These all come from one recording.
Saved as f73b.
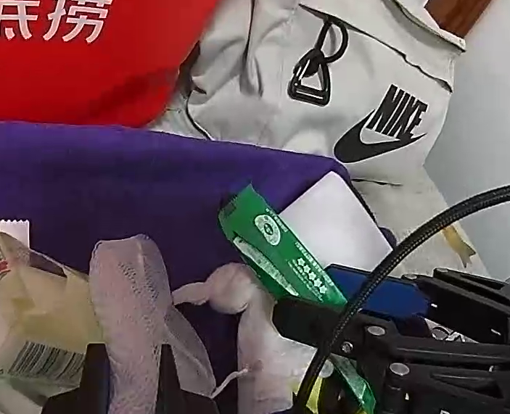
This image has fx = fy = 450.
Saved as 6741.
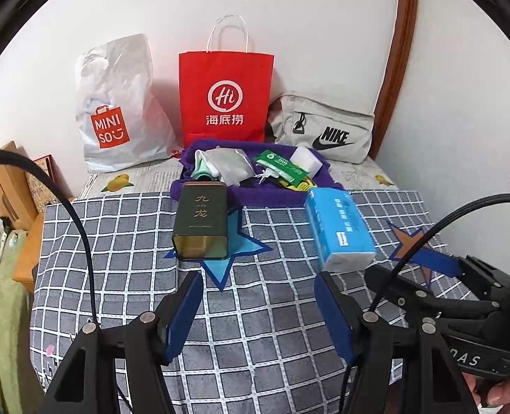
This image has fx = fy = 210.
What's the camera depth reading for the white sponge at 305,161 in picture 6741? Somewhere near 19.6 in.
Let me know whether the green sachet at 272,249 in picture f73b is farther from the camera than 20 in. no
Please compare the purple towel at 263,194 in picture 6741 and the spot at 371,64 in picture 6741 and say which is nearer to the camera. It looks like the purple towel at 263,194 in picture 6741 is nearer.
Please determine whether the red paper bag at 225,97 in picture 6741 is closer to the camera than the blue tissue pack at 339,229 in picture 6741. no
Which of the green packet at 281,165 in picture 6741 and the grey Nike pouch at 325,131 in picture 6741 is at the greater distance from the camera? The grey Nike pouch is further.
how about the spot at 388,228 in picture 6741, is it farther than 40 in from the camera no
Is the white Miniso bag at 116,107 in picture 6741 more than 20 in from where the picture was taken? no
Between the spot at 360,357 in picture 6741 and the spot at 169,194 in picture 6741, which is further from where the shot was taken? The spot at 169,194 in picture 6741 is further away.
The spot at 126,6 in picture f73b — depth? 7.6 in, roughly.
